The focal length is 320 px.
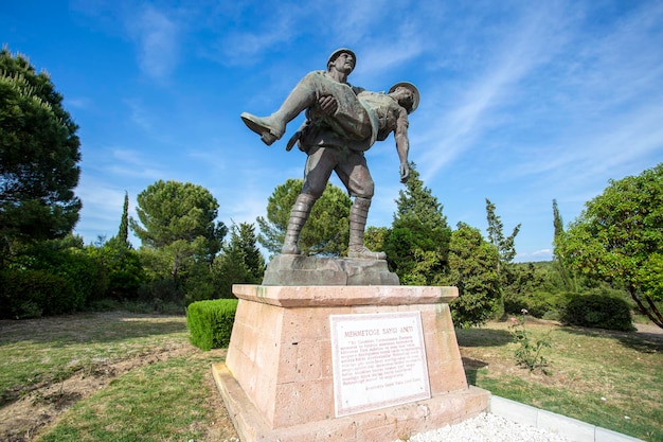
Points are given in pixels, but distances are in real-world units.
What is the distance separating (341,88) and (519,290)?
17.3 metres

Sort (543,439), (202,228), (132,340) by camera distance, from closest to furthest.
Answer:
(543,439) < (132,340) < (202,228)

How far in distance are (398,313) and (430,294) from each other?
0.42 m

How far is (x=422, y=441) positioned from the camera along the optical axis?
7.79 feet

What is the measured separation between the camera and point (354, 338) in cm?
252

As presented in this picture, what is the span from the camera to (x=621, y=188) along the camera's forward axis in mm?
7309

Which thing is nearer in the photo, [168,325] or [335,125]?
[335,125]

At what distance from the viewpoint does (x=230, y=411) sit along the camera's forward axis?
9.25 ft

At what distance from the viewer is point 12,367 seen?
4395 mm

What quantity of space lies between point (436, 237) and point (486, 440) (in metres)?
5.78

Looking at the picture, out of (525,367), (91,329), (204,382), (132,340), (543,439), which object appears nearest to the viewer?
(543,439)

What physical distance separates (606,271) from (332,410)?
24.2 ft

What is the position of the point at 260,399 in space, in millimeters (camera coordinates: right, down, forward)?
(-529, 1317, 2381)

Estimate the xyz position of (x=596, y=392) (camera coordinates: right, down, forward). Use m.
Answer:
(3.47, 2.25, 4.21)

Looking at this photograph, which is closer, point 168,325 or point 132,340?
point 132,340

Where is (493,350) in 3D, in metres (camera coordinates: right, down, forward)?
(3.47, 2.78, 6.91)

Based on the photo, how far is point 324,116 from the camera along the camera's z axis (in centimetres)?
326

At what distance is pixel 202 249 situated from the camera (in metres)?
17.7

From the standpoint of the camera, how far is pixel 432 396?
274 centimetres

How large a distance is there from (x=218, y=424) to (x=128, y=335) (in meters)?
5.69

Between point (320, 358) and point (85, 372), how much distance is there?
12.4 ft

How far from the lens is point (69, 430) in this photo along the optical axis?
8.63ft

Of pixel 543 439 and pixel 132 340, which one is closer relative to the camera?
pixel 543 439
